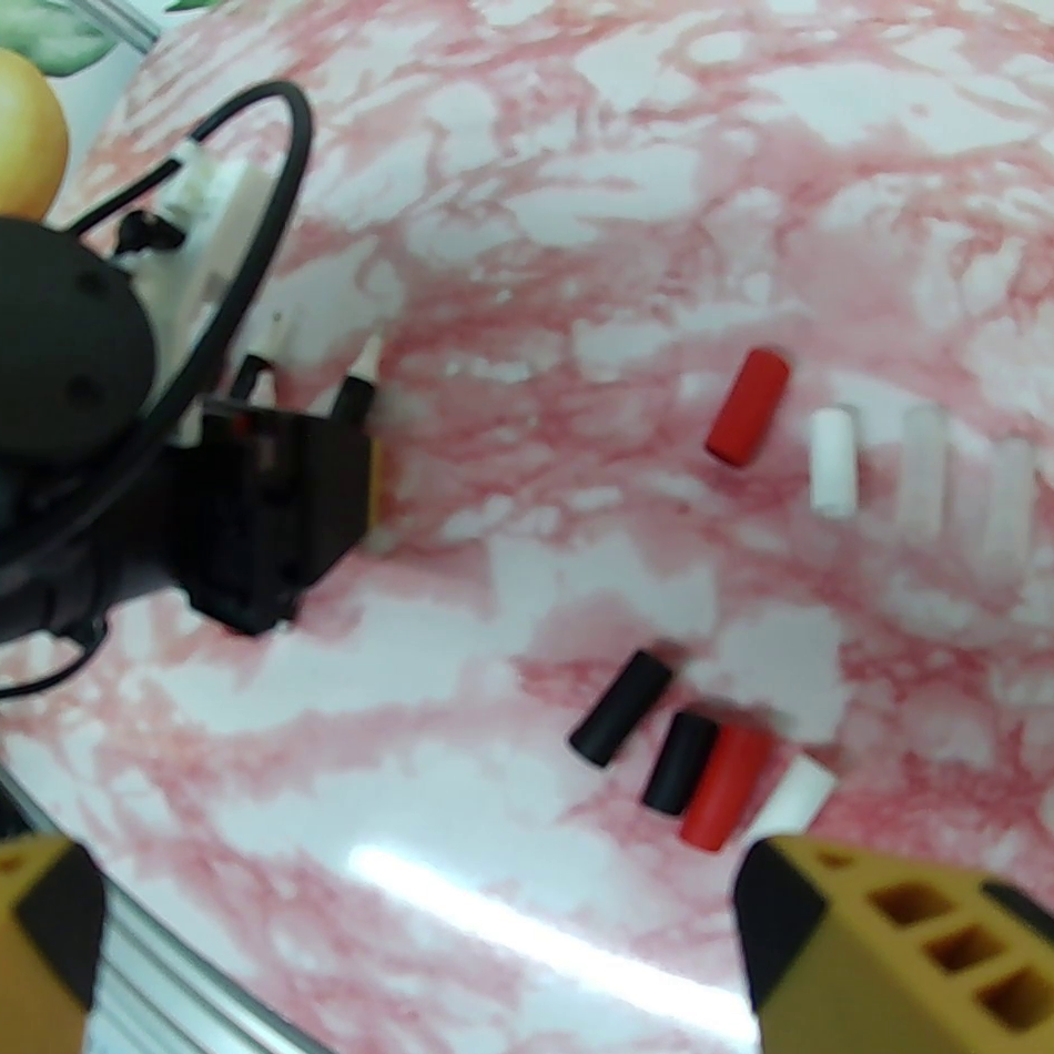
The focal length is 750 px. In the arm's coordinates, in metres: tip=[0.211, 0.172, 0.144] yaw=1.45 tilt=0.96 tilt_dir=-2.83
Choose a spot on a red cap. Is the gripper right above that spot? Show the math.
Red cap: at (725, 784)
Where the gripper would land: (670, 835)
Error right in the picture ≈ 0.021 m
Error up in the picture ≈ 0.014 m
Picture right, in the arm's axes = (cos(yaw), sin(yaw)) = (cos(1.45), sin(1.45)) = (0.121, 0.993)
Picture up, in the arm's axes = (-sin(yaw), cos(yaw)) = (-0.993, 0.121)
Move = error right × picture right + error up × picture up = 0.021 × (0.121, 0.993) + 0.014 × (-0.993, 0.121) = (-0.011, 0.023) m
Goal = tip + move = (0.211, 0.172) + (-0.011, 0.023) = (0.200, 0.195) m
Distance to move = √((-0.011)² + 0.023²) = 0.025 m
Lined up (within 0.02 m)? 0.025 ≥ 0.02, so no
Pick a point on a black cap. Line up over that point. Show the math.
Black cap: at (620, 708)
Where the gripper would land: (670, 835)
Error right in the picture ≈ -0.011 m
Error up in the picture ≈ 0.041 m
Picture right, in the arm's axes = (cos(yaw), sin(yaw)) = (cos(1.45), sin(1.45)) = (0.121, 0.993)
Picture up, in the arm's axes = (-sin(yaw), cos(yaw)) = (-0.993, 0.121)
Move = error right × picture right + error up × picture up = -0.011 × (0.121, 0.993) + 0.041 × (-0.993, 0.121) = (-0.042, -0.006) m
Goal = tip + move = (0.211, 0.172) + (-0.042, -0.006) = (0.169, 0.166) m
Distance to move = √((-0.042)² + (-0.006)²) = 0.042 m
Already lined up (within 0.02 m)? 0.042 ≥ 0.02, so no
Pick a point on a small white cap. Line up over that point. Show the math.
Small white cap: at (832, 460)
Where the gripper would land: (670, 835)
Error right in the picture ≈ 0.066 m
Error up in the picture ≈ 0.104 m
Picture right, in the arm's axes = (cos(yaw), sin(yaw)) = (cos(1.45), sin(1.45)) = (0.121, 0.993)
Picture up, in the arm's axes = (-sin(yaw), cos(yaw)) = (-0.993, 0.121)
Move = error right × picture right + error up × picture up = 0.066 × (0.121, 0.993) + 0.104 × (-0.993, 0.121) = (-0.095, 0.078) m
Goal = tip + move = (0.211, 0.172) + (-0.095, 0.078) = (0.116, 0.250) m
Distance to move = √((-0.095)² + 0.078²) = 0.123 m
Already lined up (within 0.02 m)? 0.123 ≥ 0.02, so no
